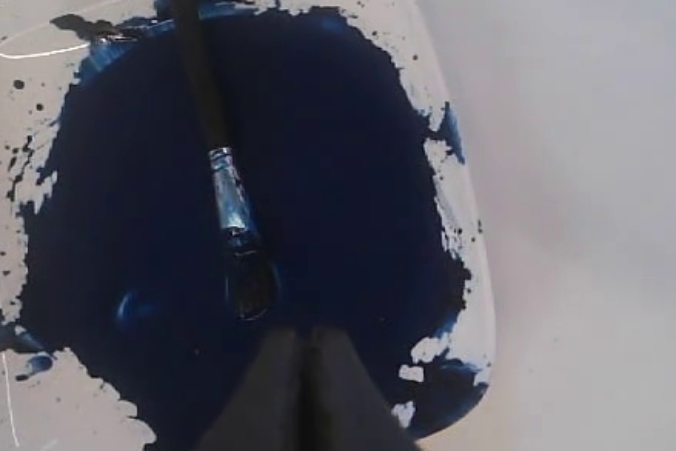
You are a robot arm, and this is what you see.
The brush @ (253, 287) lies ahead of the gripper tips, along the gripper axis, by 20 cm.
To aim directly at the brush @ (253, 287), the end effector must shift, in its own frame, down.
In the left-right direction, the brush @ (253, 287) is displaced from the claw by 2 cm left.
